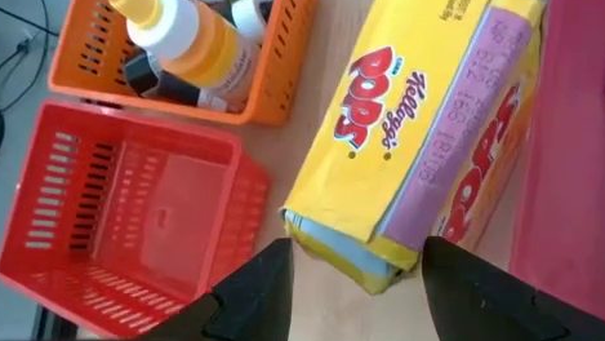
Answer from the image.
**Question:** Give me the range from the camera to the tray near <572, 239>.
**Answer:** 17.8 cm

**Question:** How far off is the point at <298, 133> from whoever took this picture?
**Answer:** 24.5 cm

**Question:** Which of the point at <183, 10> and the point at <124, 61> is at the greater distance from the camera?
**Answer:** the point at <124, 61>

**Question:** how far apart the point at <274, 207> and the tray near <572, 239>
**Answer:** 15.0 cm

